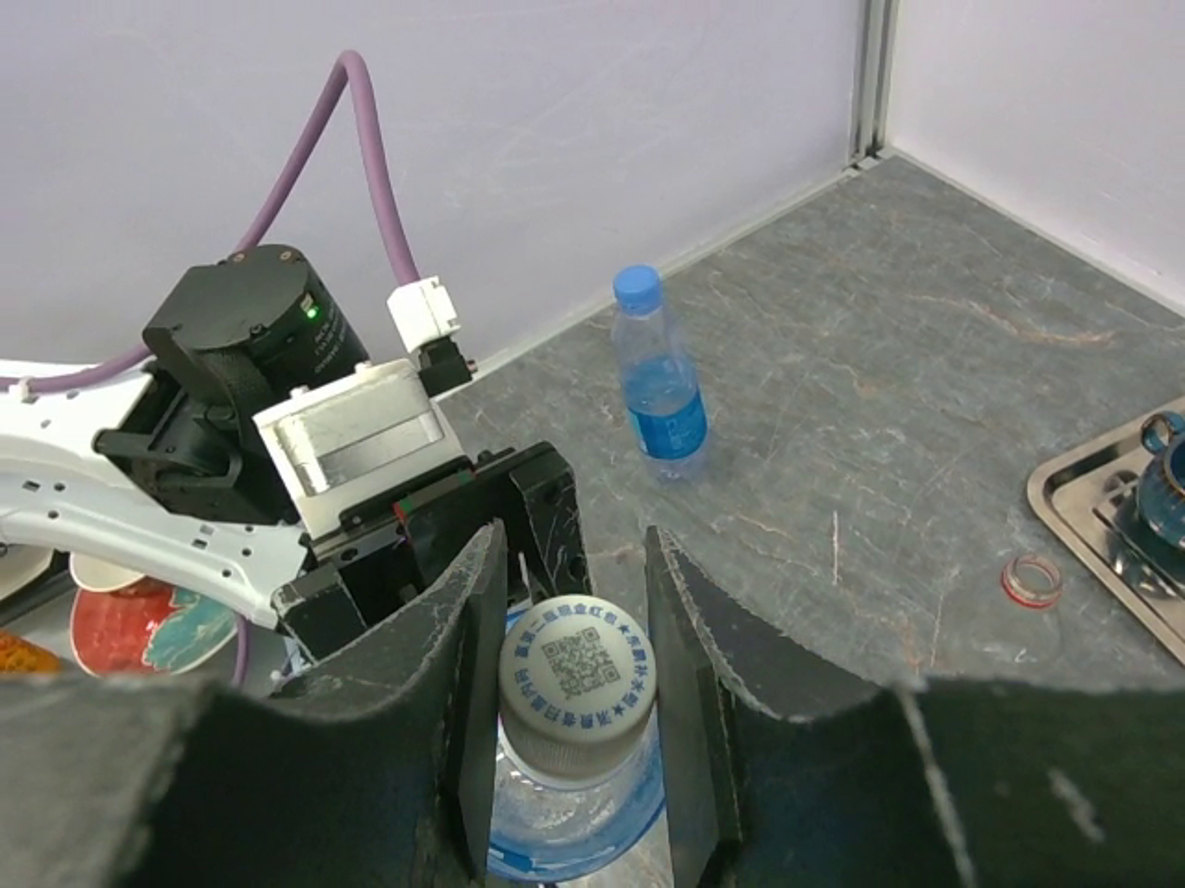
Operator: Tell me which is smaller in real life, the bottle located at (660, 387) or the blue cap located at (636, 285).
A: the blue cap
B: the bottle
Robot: A
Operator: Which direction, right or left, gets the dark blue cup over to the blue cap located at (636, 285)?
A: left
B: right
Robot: A
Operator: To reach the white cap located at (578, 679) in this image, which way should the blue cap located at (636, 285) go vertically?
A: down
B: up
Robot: A
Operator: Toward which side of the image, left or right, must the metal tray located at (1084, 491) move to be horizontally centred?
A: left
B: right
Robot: A
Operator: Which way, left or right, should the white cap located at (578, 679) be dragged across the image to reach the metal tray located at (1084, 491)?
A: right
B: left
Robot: A
